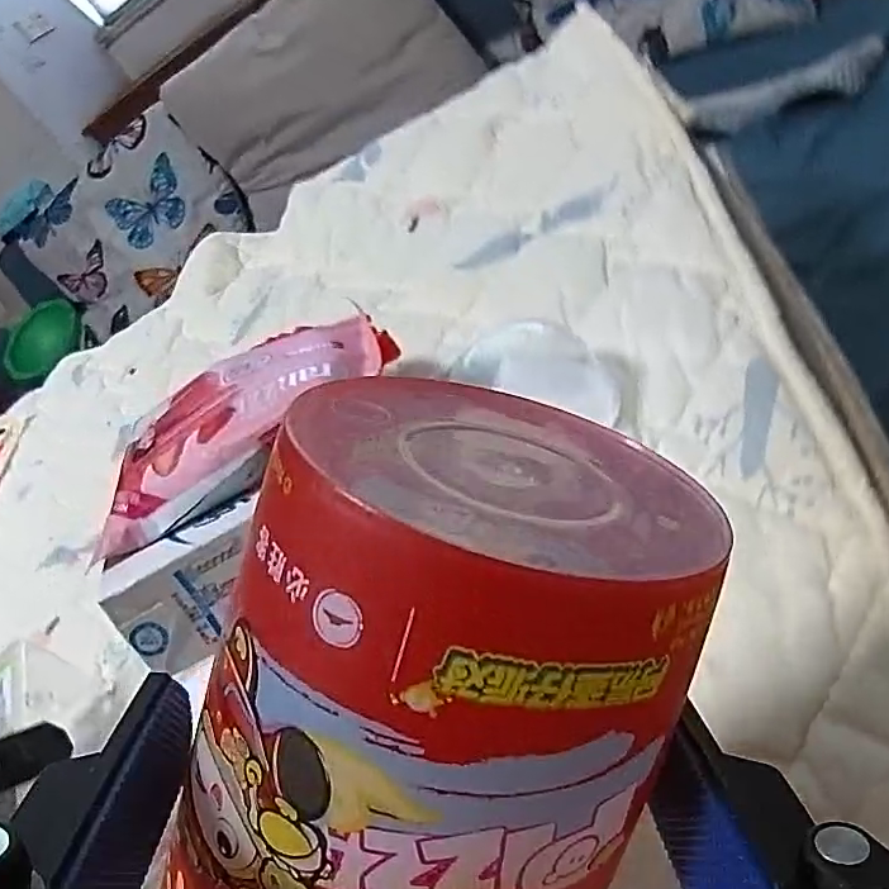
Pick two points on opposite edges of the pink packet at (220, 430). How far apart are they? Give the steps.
Physical size ≈ 13.1 cm
Edge pixels: (102, 532), (353, 317)
Apparent size = √((353 − 102)² + (532 − 317)²) = 330 px
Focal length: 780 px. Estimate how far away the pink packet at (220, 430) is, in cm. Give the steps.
Distance from the camera = focal length × physical size / apparent size = 780 × 13.1 / 330 = 31.0 cm
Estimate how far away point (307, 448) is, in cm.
8.5
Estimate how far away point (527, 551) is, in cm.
7.6
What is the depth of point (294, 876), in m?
0.084
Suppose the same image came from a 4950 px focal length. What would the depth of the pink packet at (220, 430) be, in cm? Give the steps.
Distance from the camera = focal length × physical size / apparent size = 4950 × 13.1 / 330 = 196.5 cm
